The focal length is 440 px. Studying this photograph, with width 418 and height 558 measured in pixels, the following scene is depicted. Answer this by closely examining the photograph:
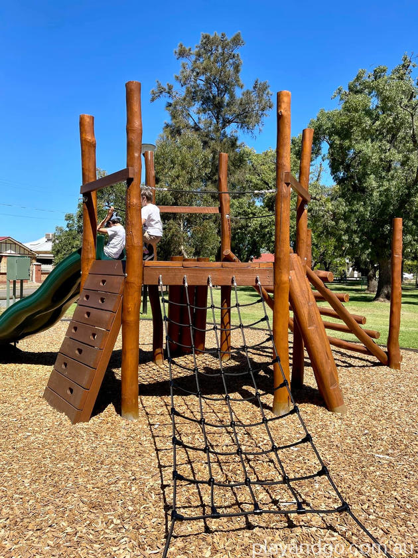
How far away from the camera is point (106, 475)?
3.43m

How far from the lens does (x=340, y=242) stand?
20.0 meters

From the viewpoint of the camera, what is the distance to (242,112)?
30594 mm

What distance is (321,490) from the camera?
325 cm

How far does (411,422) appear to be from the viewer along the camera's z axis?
475 centimetres

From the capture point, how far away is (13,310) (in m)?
6.19

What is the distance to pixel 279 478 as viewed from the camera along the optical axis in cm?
342

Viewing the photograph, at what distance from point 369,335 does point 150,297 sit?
3503mm

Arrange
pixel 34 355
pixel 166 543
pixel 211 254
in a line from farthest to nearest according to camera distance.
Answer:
pixel 211 254, pixel 34 355, pixel 166 543

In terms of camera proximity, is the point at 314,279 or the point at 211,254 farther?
the point at 211,254

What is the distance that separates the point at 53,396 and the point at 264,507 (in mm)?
2862

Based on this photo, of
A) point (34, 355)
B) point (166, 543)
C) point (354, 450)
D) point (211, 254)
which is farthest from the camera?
point (211, 254)

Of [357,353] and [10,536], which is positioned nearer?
[10,536]

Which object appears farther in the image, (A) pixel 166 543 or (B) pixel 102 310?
(B) pixel 102 310

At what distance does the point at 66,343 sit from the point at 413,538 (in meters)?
3.78

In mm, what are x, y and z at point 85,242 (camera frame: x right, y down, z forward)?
(-1521, -447, 5414)

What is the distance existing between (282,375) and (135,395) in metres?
1.52

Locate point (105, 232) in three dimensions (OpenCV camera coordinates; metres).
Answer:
(-1.35, -0.61, 5.75)

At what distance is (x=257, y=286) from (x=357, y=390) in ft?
7.21

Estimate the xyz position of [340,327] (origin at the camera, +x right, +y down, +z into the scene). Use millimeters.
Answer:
(2203, 809, 7367)

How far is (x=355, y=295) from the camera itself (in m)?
24.8

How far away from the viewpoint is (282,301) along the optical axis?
4.64 metres

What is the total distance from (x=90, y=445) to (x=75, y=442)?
16 cm
